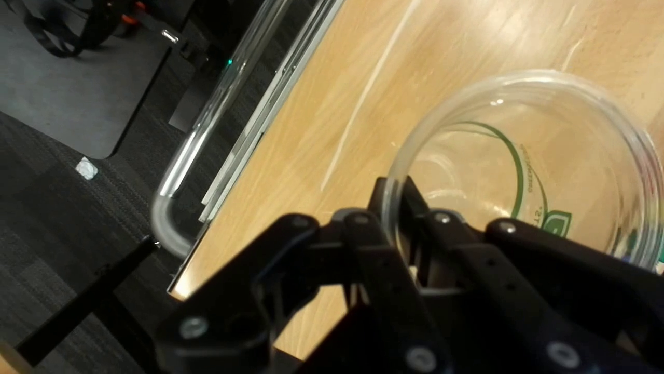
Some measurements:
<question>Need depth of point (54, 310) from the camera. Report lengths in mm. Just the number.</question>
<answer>1162</answer>
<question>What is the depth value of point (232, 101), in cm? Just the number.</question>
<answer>37</answer>
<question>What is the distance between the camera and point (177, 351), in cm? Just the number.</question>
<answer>7</answer>
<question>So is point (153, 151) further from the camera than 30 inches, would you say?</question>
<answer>yes</answer>
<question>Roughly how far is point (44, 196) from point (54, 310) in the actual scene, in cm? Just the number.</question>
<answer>35</answer>
